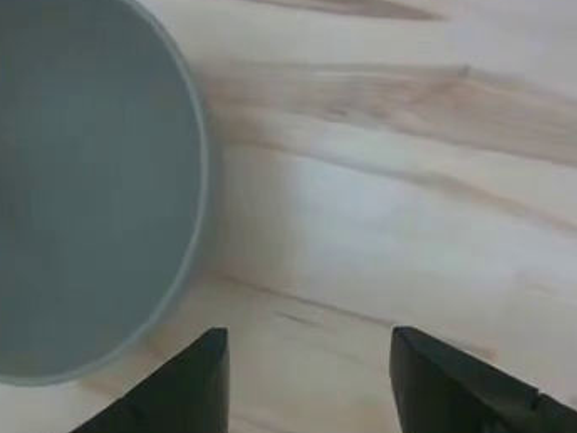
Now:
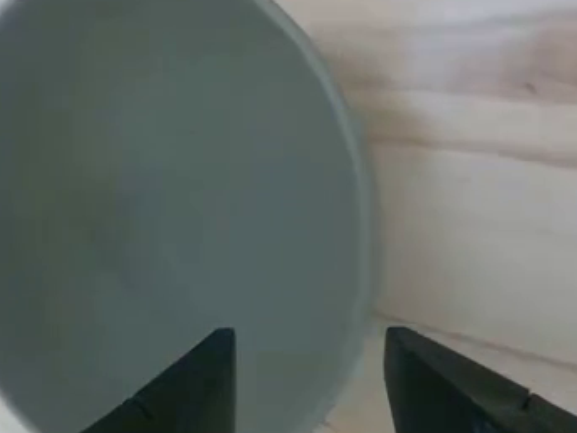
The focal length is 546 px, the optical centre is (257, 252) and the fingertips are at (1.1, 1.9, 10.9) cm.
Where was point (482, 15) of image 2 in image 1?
[314, 60]
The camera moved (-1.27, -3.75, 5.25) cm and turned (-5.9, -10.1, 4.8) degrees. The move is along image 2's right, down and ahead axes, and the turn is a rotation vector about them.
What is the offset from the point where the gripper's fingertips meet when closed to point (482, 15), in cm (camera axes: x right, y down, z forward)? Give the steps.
In image 1: (314, 60)
Lens distortion: small
With the camera's turn undone = (314, 60) rotated by (5.9, 10.1, -4.8) degrees = (399, -22)
Disparity in x = 399 - 482 = -83 px
Pixels from centre = 399 - 257 = 142 px
Depth = (focal length * move right - pixels from centre * move ahead) / disparity = (546 * (-1.27) - 142 * 5.25) / (-83) = (-693.42 - 745.5) / (-83) = -1438.92 / (-83) = 17.3 cm
Right of the camera = (x - centre x) * depth / focal length = (482 - 257) * 17.3 / 546 = 7.1 cm
Down from the camera = (y - centre y) * depth / focal length = (15 - 252) * 17.3 / 546 = -7.5 cm
From the fingertips = (right, down, depth) - fingertips = (7.1, -7.5, 17.3) - (1.1, 1.9, 10.9) = (6.0, -9.4, 6.4) cm
Between the fingers? no
